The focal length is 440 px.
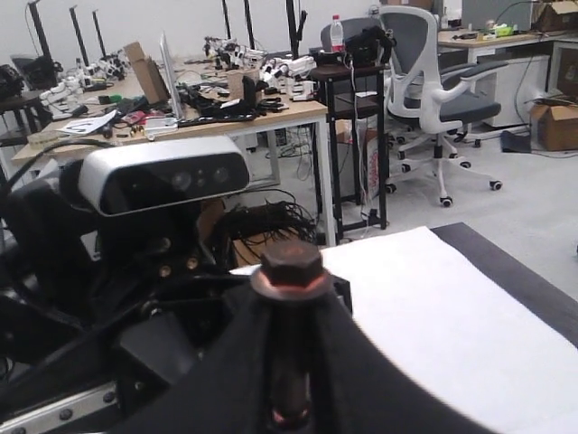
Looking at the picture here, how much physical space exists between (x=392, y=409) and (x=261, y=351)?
1.15 inches

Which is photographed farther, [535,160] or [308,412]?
[535,160]

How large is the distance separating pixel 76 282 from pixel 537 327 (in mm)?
550

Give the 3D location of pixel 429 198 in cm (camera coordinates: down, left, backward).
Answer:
(1.2, -78.9, -250.1)

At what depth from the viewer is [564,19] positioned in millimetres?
3073

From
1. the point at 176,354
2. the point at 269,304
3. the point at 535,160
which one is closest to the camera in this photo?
the point at 269,304

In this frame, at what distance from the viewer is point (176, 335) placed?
0.177 m

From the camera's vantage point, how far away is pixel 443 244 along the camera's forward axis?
0.764 metres

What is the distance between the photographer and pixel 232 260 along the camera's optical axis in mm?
1953

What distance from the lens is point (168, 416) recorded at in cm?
6.3

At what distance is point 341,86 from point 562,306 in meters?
1.677

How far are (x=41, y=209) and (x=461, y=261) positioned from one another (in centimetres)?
63.7

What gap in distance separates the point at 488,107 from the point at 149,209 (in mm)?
2461

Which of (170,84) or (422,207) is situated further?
(422,207)

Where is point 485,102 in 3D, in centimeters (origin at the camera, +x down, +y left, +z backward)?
(-50.6, -105.7, -240.4)

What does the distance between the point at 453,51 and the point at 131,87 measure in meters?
2.214

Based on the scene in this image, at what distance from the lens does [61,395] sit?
0.174 m

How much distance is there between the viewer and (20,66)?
2.369 meters

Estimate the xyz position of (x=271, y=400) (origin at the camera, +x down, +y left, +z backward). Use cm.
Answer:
(5.1, 0.5, -11.2)

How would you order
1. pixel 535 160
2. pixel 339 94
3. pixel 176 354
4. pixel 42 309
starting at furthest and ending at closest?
1. pixel 535 160
2. pixel 339 94
3. pixel 42 309
4. pixel 176 354

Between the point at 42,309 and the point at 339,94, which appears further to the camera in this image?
the point at 339,94

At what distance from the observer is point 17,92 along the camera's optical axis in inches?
90.14

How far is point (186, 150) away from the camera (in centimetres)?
20.5
